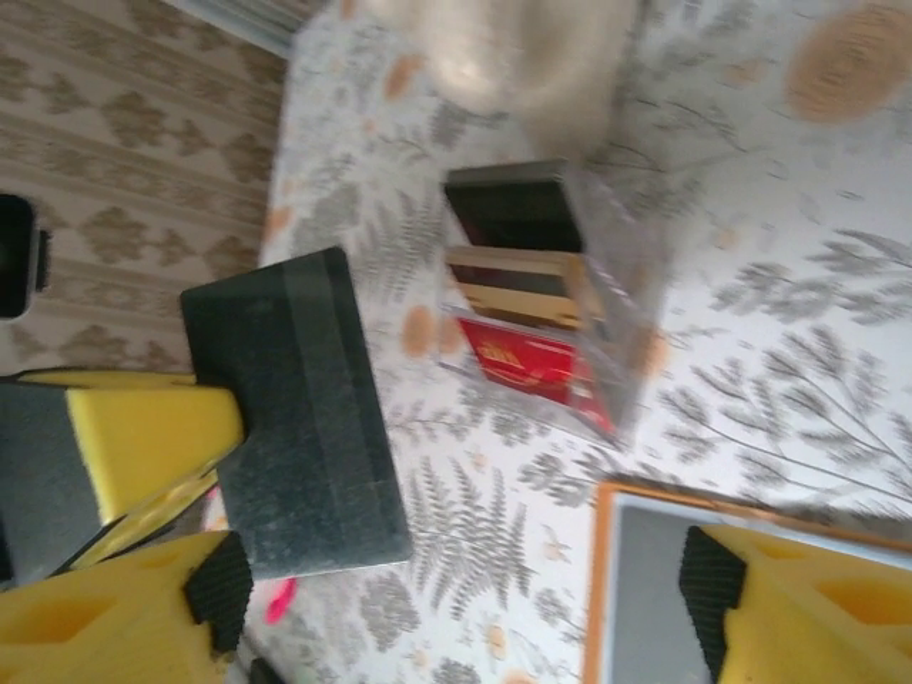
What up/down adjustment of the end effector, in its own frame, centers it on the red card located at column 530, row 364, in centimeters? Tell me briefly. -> You'd move 6 cm down.
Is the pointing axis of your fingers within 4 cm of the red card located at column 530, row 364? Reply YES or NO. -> NO
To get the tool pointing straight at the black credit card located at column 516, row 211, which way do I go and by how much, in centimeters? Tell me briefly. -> Correction is 3 cm right and 2 cm up.
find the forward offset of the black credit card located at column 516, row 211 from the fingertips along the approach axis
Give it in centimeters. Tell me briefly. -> 19 cm along the approach axis.
